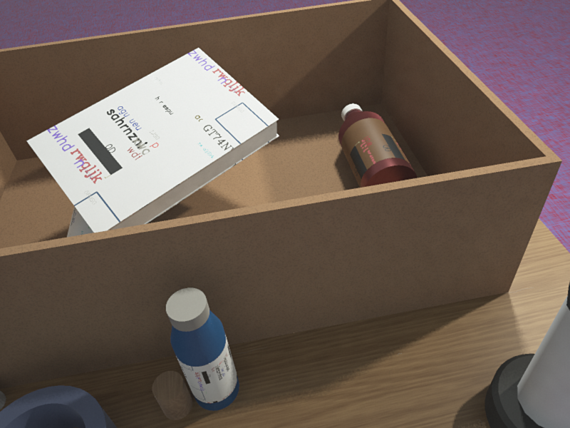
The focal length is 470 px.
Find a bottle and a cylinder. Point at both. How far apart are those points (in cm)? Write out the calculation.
Bottle: at (372, 149), depth ≈ 57.5 cm
Cylinder: at (172, 395), depth ≈ 39.5 cm
Offset across the image ≈ 30.6 cm
Depth offset = 57.5 - 39.5 = 18.0 cm
Straight-line distance = sqrt(offset across the image^2 + depth offset^2) = sqrt(30.6^2 + 18.0^2) = 35.5 cm
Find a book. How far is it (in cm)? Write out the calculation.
Position in the image: (154, 142)
Opposite edges: (67, 195), (237, 82)
Size in pixels = sqrt((237 - 67)^2 + (195 - 82)^2) = 204 px
True size ≈ 23.3 cm
Depth = focal length * true size / size in pixels = 470 * 23.3 / 204 = 53.7 cm
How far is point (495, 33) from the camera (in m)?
2.582
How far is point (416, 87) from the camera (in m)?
0.618
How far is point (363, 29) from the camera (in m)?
0.683
